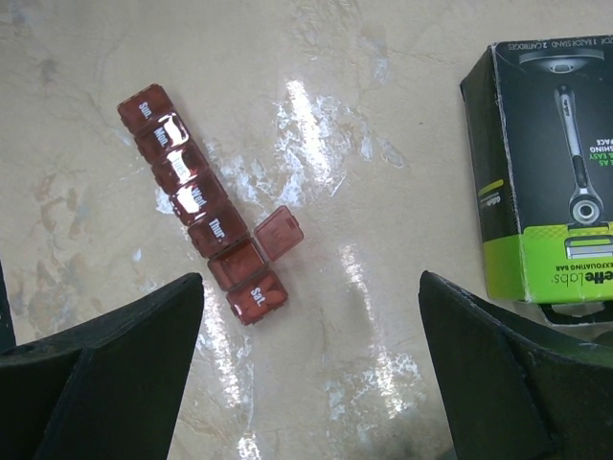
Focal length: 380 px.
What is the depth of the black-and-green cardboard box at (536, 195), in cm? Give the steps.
Physical span ≈ 18.1 cm
Opposite edges: (536, 41), (536, 302)
Span in pixels = 302 - 41 = 261 px
Distance from the camera = focal length * physical span / span in pixels = 380 * 18.1 / 261 = 26.4 cm
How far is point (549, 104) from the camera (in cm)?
25.7
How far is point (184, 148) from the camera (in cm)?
28.5
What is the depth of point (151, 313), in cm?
10.1
